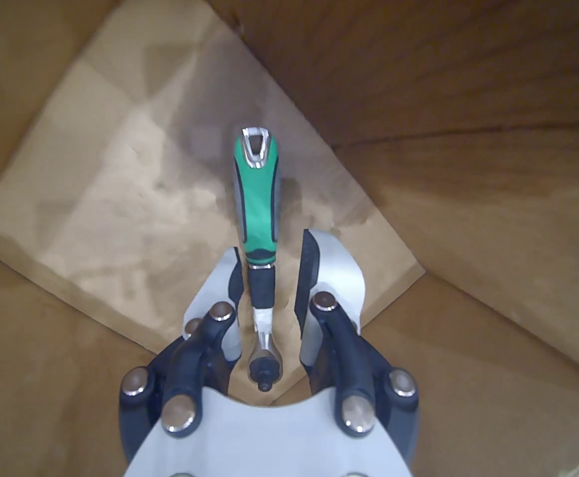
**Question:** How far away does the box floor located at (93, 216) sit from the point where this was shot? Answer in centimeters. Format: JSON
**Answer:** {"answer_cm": 15.6}

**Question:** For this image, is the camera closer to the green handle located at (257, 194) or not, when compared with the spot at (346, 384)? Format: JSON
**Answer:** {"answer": false}

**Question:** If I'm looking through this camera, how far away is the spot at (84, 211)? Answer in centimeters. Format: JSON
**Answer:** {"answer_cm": 15.4}

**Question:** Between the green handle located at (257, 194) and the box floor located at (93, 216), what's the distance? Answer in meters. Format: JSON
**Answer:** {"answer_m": 0.115}

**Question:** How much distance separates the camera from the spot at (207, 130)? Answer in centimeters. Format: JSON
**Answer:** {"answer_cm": 15.2}

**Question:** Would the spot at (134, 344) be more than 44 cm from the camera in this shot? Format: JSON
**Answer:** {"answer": false}

